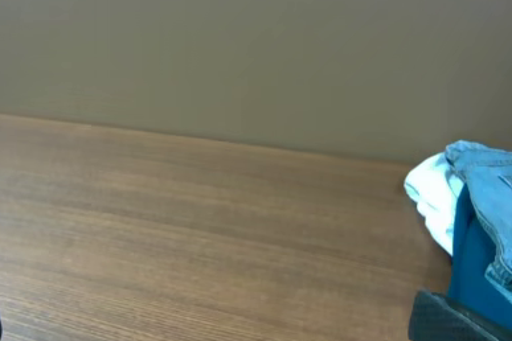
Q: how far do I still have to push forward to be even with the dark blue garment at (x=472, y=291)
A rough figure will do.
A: About 8 inches
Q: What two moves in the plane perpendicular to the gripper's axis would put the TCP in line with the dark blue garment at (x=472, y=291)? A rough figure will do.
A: 8 inches right, 7 inches down
